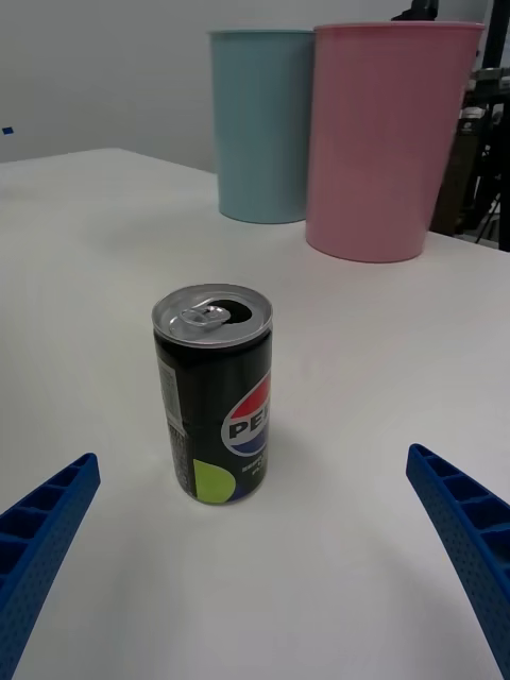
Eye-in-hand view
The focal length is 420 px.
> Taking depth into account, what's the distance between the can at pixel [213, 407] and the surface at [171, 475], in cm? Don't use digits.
Eight centimetres.
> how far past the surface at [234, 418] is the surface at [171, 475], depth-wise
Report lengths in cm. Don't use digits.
Five centimetres.
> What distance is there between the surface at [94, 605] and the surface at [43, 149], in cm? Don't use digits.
One hundred fifty-seven centimetres.
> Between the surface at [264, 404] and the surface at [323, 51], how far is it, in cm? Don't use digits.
Thirty-eight centimetres.
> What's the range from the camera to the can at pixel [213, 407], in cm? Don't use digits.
Eighteen centimetres.
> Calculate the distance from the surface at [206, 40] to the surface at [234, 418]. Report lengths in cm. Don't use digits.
One hundred ninety-two centimetres.
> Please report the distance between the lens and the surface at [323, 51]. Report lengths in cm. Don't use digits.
Forty centimetres.
